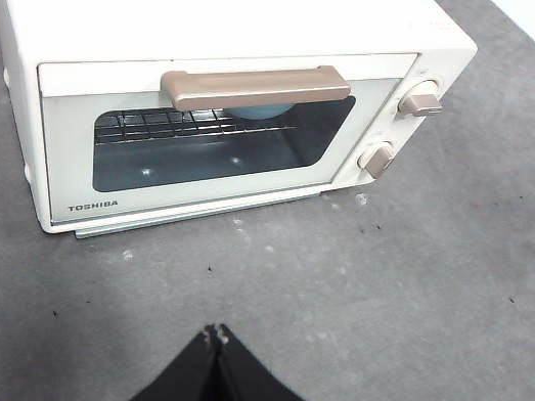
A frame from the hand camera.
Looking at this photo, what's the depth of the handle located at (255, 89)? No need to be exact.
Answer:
31 centimetres
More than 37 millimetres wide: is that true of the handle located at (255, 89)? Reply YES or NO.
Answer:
NO
